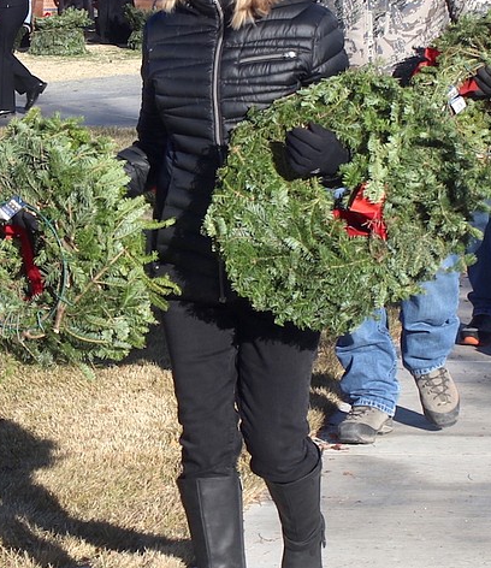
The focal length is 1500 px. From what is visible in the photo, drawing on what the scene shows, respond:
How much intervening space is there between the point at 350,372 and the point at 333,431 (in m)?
0.26

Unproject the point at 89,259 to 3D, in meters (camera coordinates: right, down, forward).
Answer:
(-0.40, -0.06, 3.85)

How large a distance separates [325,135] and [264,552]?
1.68m

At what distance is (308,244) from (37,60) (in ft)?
51.7

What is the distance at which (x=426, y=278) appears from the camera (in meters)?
3.92

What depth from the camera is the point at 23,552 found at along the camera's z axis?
4780 millimetres

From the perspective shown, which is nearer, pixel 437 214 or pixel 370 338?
pixel 437 214

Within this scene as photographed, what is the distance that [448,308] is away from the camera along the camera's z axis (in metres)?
6.08

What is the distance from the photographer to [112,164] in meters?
3.91

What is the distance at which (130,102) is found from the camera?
1520cm

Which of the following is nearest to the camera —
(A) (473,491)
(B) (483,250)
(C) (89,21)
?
(A) (473,491)

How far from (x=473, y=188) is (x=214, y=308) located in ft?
2.47

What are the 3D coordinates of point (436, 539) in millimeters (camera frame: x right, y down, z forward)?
(624, 837, 4930)

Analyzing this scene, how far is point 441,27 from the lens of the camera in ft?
18.7

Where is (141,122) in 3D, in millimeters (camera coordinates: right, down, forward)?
(-291, -453, 4184)

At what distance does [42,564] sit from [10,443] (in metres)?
1.30

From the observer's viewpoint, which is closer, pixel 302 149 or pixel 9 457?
pixel 302 149

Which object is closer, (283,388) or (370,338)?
(283,388)

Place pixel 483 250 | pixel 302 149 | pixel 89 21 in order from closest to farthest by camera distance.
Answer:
pixel 302 149 → pixel 483 250 → pixel 89 21

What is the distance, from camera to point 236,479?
406 centimetres

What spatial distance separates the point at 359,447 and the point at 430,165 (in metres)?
2.25

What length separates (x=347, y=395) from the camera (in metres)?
6.01

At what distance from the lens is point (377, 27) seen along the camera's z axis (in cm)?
563
